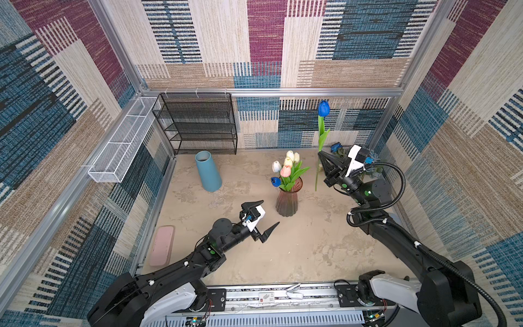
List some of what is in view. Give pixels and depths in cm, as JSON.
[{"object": "yellow tulip", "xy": [288, 161], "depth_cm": 74.7}, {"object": "pink tulip", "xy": [285, 171], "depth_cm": 73.3}, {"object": "blue rose", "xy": [335, 146], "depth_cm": 119.5}, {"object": "teal cylindrical vase", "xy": [210, 177], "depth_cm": 97.4}, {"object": "pink ribbed glass vase", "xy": [287, 202], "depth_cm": 96.7}, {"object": "aluminium mounting rail", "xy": [340, 297], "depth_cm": 74.8}]
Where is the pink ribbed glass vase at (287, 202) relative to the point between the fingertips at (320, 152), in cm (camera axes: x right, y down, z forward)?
-7.2, 20.9, 29.8
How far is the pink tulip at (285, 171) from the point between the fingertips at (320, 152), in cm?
13.7
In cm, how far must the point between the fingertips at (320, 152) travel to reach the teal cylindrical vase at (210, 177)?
53.9
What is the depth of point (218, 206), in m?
1.000
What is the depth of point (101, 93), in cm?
73.1
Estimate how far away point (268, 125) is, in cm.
115.7
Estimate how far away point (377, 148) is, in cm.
122.3
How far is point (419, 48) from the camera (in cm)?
84.7
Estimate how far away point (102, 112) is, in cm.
73.6
